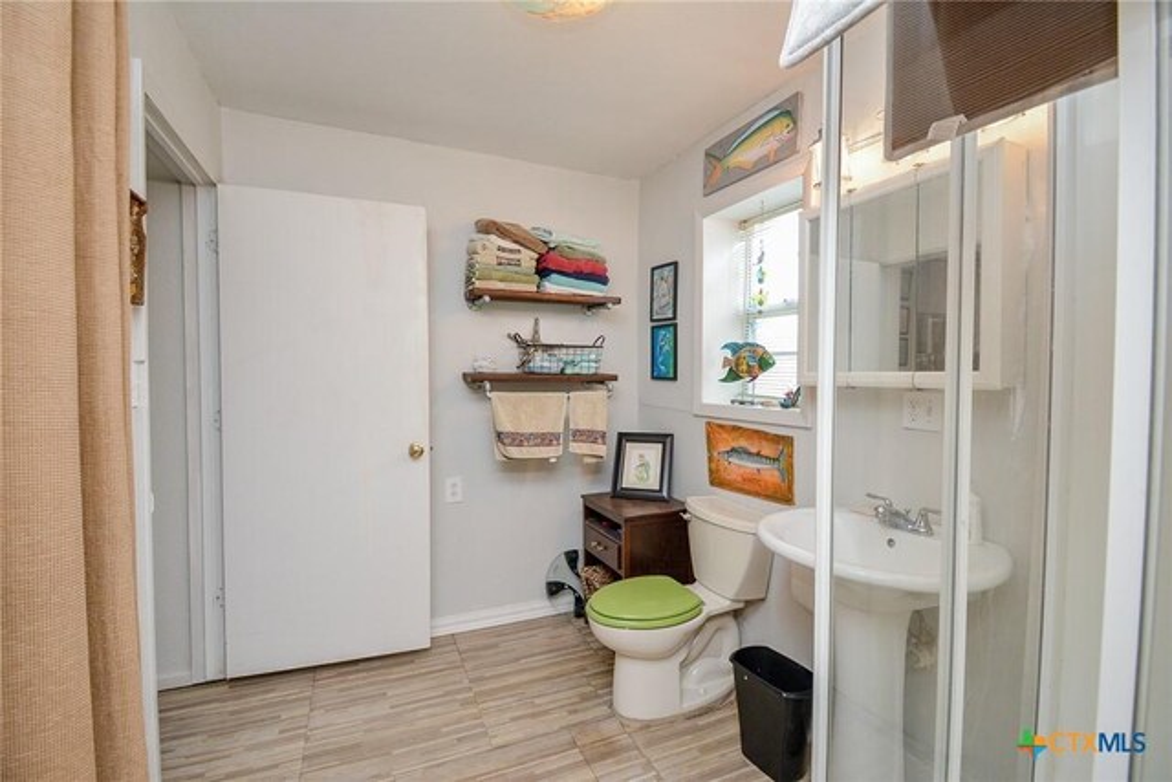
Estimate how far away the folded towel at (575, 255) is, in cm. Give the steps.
Edge pixels: (545, 251), (607, 265)
True size ~ 30.8 cm
Size in the image = sqrt((607 - 545)**2 + (265 - 251)**2) = 64 px
Focal length ~ 490 px
Distance from the camera = focal length * true size / size in the image = 490 * 30.8 / 64 = 235.8 cm
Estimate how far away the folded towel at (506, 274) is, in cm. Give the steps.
Edge pixels: (466, 274), (536, 276)
True size ~ 32.2 cm
Size in the image = sqrt((536 - 466)**2 + (276 - 274)**2) = 70 px
Distance from the camera = focal length * true size / size in the image = 490 * 32.2 / 70 = 225.4 cm
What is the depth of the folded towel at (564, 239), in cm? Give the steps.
Edge pixels: (530, 230), (599, 249)
True size ~ 35.0 cm
Size in the image = sqrt((599 - 530)**2 + (249 - 230)**2) = 72 px
Distance from the camera = focal length * true size / size in the image = 490 * 35.0 / 72 = 238.2 cm
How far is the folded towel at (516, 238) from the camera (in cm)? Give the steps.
Edge pixels: (475, 221), (547, 248)
True size ~ 35.9 cm
Size in the image = sqrt((547 - 475)**2 + (248 - 221)**2) = 77 px
Distance from the camera = focal length * true size / size in the image = 490 * 35.9 / 77 = 228.5 cm
